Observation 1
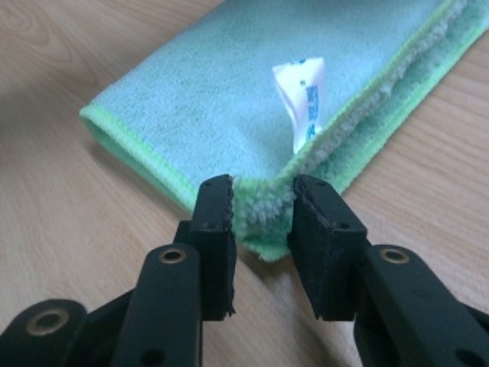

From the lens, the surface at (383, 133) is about 13.6 cm away.
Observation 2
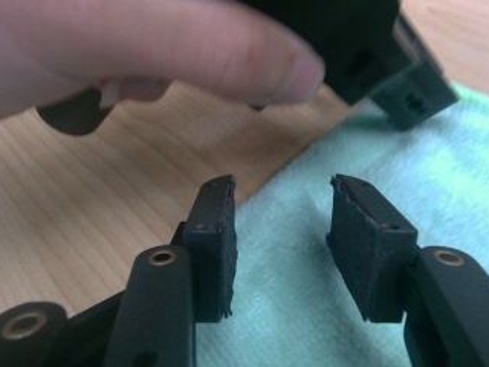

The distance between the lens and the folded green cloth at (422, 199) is 10.2 cm.
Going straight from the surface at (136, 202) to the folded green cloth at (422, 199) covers 11.0 cm.
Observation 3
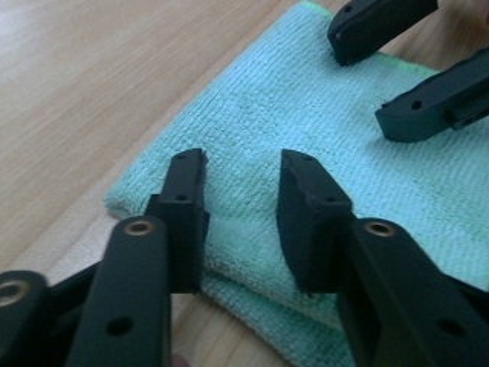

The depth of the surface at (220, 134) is 10.8 cm.
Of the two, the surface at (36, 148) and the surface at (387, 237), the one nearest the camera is the surface at (387, 237).
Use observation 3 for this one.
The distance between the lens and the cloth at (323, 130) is 12.1 cm.
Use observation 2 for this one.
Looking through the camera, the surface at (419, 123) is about 13.3 cm away.
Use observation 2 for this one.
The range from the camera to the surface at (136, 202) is 14.3 cm.
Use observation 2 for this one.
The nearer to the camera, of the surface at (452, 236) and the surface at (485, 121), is the surface at (452, 236).
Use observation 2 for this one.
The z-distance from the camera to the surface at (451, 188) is 10.4 cm.
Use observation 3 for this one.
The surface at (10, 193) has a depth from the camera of 11.2 cm.
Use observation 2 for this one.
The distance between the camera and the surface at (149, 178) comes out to 14.9 cm.
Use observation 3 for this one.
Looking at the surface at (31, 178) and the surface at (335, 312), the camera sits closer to the surface at (335, 312).
